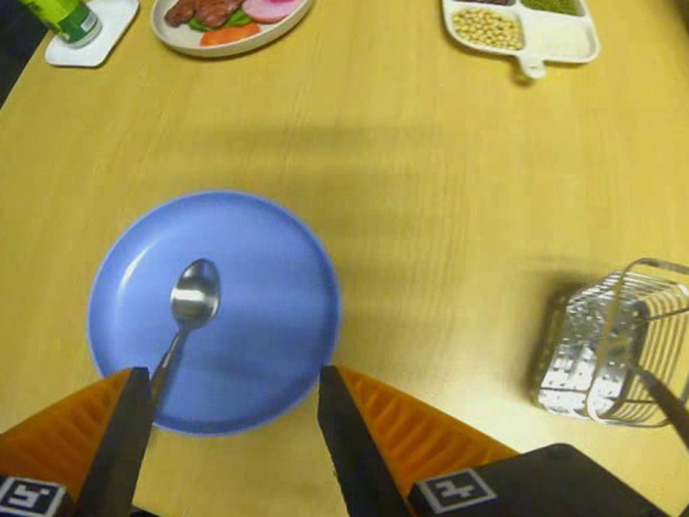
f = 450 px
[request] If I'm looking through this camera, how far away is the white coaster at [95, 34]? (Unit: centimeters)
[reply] 46.8 cm
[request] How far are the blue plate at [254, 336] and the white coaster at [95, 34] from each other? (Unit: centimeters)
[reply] 51.0 cm
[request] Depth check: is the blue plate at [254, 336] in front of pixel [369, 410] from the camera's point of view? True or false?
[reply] false
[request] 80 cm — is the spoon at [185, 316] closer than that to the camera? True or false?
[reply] true
